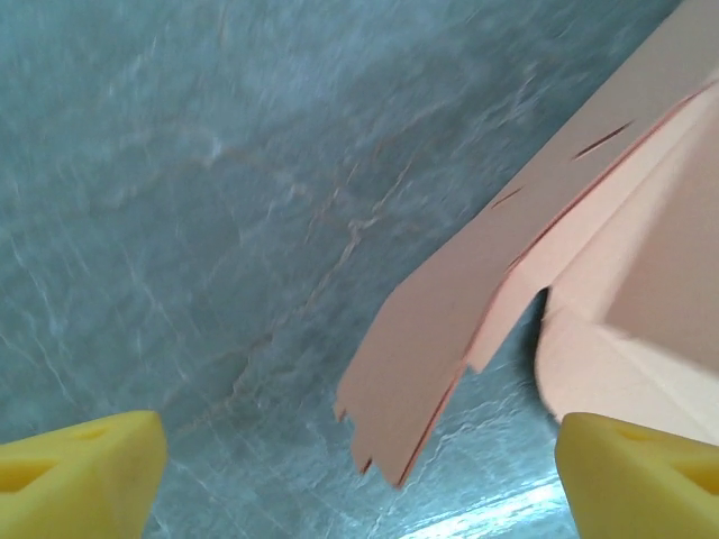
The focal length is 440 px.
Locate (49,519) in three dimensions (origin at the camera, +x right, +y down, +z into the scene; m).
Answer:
(-0.043, 0.035, 0.061)

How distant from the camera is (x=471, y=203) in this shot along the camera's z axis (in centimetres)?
18.6

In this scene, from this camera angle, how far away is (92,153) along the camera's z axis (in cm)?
18.3

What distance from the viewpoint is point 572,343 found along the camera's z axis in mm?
176

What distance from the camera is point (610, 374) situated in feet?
0.57

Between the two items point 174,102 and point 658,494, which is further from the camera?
point 174,102

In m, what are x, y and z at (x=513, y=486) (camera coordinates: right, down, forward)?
(0.062, 0.084, 0.170)

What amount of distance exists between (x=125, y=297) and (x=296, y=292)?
0.07 metres

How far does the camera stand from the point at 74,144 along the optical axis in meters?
0.18

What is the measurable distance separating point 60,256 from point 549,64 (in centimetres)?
22.4

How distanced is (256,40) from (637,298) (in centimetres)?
19.0

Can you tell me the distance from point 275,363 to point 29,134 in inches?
5.55

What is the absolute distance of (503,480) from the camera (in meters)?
0.17

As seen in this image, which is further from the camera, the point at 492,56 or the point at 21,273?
the point at 492,56

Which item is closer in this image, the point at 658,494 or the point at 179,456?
the point at 658,494

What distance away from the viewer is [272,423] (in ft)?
0.56

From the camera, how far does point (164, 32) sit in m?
0.19

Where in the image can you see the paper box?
[449,326]
